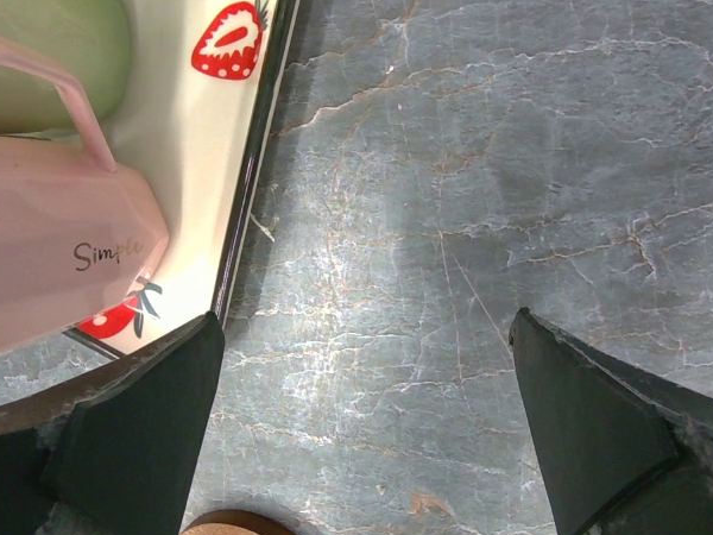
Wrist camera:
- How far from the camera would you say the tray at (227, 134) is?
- The tray at (227, 134) sits about 22.3cm away.
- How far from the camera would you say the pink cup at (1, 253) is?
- The pink cup at (1, 253) sits about 15.8cm away.
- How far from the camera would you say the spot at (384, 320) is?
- The spot at (384, 320) sits about 21.6cm away.
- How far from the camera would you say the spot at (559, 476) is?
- The spot at (559, 476) sits about 11.2cm away.
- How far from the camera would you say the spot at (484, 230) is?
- The spot at (484, 230) sits about 19.4cm away.
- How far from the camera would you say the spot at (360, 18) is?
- The spot at (360, 18) sits about 19.6cm away.
